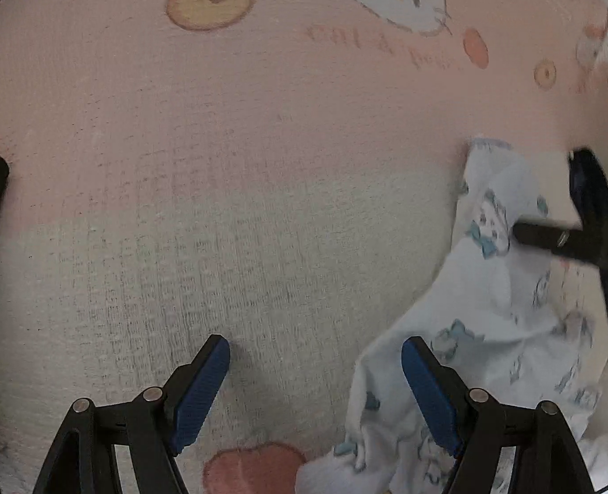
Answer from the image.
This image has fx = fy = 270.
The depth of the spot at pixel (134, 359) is 4.0 inches.
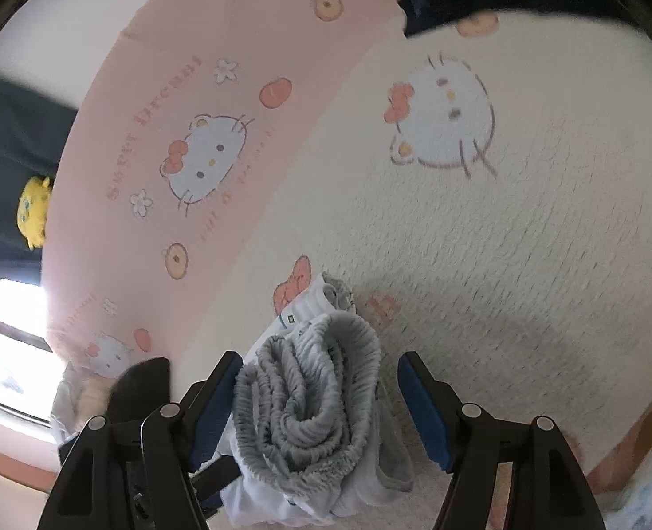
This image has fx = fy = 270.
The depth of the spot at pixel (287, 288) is 7.9 inches.
